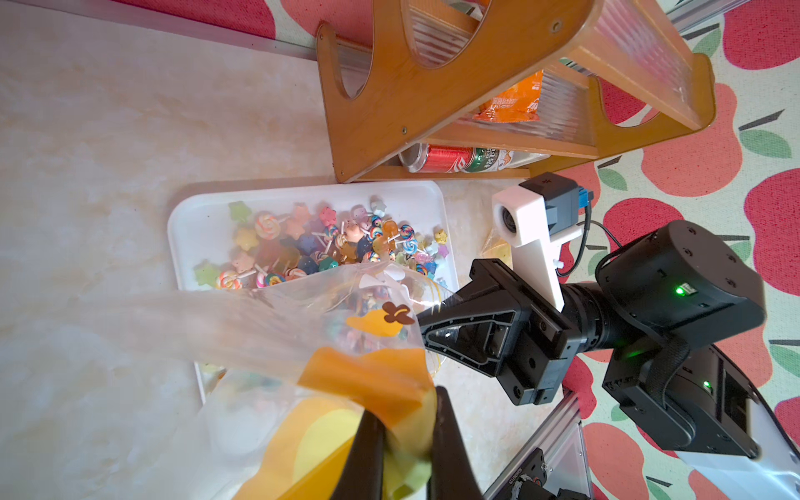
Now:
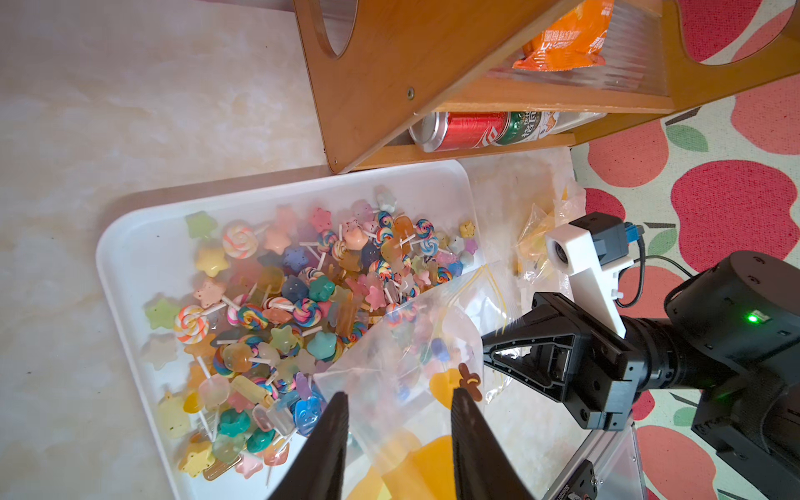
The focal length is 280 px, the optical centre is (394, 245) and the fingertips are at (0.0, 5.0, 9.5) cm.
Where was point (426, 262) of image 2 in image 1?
[407, 259]
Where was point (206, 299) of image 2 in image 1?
[241, 266]
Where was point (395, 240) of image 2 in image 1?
[384, 237]
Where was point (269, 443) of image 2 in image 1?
[280, 387]
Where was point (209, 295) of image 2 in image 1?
[244, 263]
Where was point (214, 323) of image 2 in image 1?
[245, 285]
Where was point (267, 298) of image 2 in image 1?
[287, 269]
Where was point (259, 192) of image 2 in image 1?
[283, 190]
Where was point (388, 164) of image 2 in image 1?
[381, 179]
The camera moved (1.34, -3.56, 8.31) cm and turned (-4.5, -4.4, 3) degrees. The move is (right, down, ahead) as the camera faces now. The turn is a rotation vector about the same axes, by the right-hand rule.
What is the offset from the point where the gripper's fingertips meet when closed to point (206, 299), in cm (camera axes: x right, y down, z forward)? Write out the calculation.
In image 1: (241, 266)
Lens distortion: small
Corrected for the turn = (241, 266) rotated by (4.5, 4.4, -3) degrees = (269, 251)
Parallax in x = 269 - 206 = 63 px
Pixels from centre = 269 - 394 = -125 px
Depth = (focal length * move right - pixels from centre * move ahead) / parallax = (280 * 1.34 - (-125) * 8.31) / 63 = (375.2 - (-1038.75)) / 63 = 1413.95 / 63 = 22.4 cm
Right of the camera ≈ -15.0 cm
Down from the camera ≈ 4.1 cm
Offset = (right, down, depth) - fingertips = (-15.0, 4.1, 22.4) - (0.0, 5.0, 9.5) = (-15.0, -0.9, 12.9) cm
Between the fingers? no
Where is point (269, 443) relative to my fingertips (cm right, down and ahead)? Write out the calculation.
In image 1: (280, 387)
Lens distortion: small
Corrected for the turn = (280, 387) rotated by (4.5, 4.4, -3) degrees = (314, 362)
Parallax in y = 362 - 443 = -81 px
Pixels from centre = 362 - 245 = 117 px
Depth = (focal length * move down - pixels from centre * move ahead) / parallax = (280 * (-3.56) - 117 * 8.31) / (-81) = (-996.8 - 972.27) / (-81) = -1969.07 / (-81) = 24.3 cm
Right of the camera ≈ -10.8 cm
Down from the camera ≈ 16.2 cm
Offset = (right, down, depth) - fingertips = (-10.8, 16.2, 24.3) - (0.0, 5.0, 9.5) = (-10.8, 11.2, 14.8) cm
Between the fingers? no
